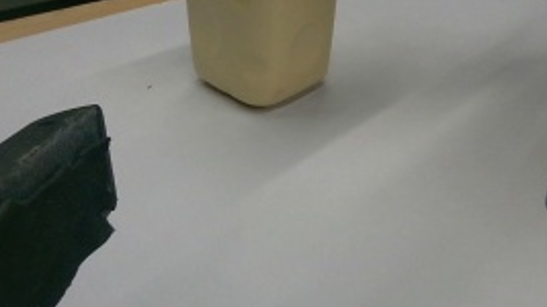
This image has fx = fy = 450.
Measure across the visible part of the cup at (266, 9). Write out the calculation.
Actual span ≈ 9.8 cm
Edges: (187, 9), (334, 9)
Span in the image = 334 - 187 = 147 px
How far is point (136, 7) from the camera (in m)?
0.506
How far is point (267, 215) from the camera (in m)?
0.226
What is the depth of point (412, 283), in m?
0.197
